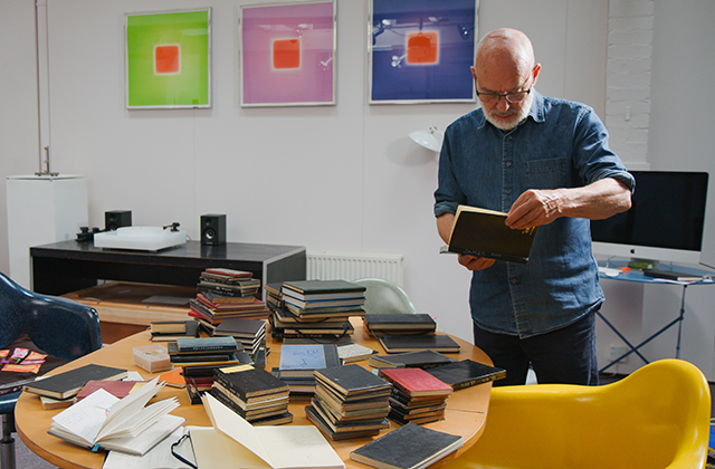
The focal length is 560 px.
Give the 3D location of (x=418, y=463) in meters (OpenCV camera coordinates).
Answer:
(0.12, 0.43, 1.07)

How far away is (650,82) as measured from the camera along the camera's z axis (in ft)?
10.9

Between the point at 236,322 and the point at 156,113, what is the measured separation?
2.80 m

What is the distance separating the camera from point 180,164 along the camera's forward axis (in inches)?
160

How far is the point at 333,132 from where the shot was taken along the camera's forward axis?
379 centimetres

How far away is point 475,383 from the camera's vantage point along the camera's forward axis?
153 centimetres

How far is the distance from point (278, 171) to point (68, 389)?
265 centimetres

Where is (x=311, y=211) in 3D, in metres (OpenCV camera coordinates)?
(-0.32, -0.16, 3.88)

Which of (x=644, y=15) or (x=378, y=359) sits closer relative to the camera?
(x=378, y=359)

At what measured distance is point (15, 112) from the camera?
14.3 ft

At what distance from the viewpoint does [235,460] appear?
106 cm

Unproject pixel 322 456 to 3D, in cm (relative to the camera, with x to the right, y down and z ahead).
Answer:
(-7, 43, 109)

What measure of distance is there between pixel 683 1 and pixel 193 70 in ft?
10.3

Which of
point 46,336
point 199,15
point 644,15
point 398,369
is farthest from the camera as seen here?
point 199,15

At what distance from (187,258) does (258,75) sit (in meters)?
1.36

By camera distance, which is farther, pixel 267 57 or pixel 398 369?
pixel 267 57

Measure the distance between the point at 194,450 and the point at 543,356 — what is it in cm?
117

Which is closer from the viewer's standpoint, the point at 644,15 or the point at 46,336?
the point at 46,336

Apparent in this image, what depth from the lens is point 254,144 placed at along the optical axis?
12.9 ft

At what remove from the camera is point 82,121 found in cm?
425

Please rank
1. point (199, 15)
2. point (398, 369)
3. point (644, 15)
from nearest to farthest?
point (398, 369) → point (644, 15) → point (199, 15)

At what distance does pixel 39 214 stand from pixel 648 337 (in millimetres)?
4016

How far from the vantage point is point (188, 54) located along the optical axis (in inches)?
155
